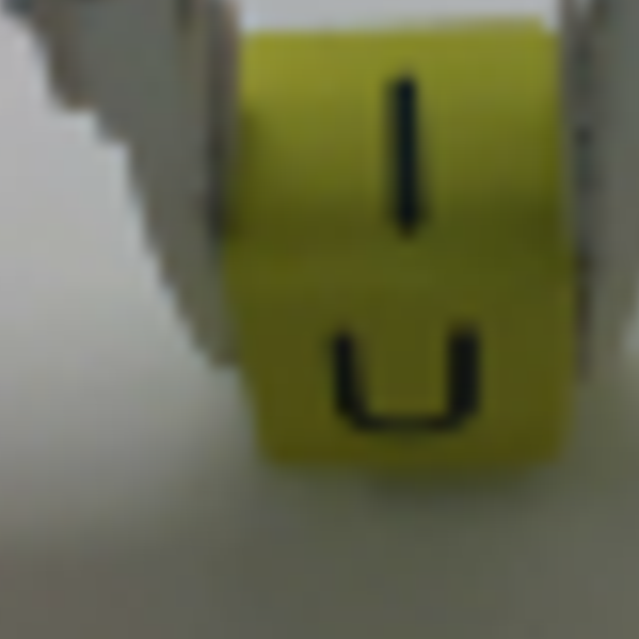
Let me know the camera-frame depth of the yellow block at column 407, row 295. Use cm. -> ~17.4 cm
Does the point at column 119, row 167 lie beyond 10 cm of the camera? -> yes
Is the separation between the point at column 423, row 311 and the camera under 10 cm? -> no
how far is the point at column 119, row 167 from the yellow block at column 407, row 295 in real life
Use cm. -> ~6.3 cm
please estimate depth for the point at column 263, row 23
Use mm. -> ~234 mm
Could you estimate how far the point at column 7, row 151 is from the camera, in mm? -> ~227 mm
